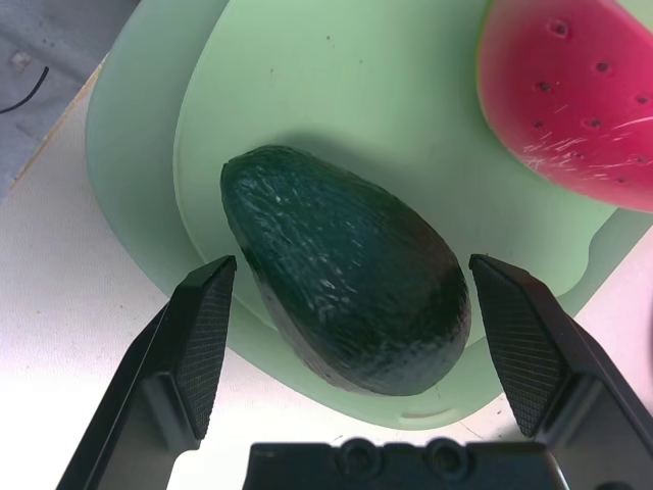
Could a parallel gripper set to 4cm close around the avocado at (x=342, y=300)? Format: JSON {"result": false}
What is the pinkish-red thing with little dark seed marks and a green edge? a toy watermelon slice
Figure out the length of the avocado at (x=342, y=300). I need it in cm. Format: JSON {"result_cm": 8.2}
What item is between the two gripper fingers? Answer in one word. avocado
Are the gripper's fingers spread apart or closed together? spread apart
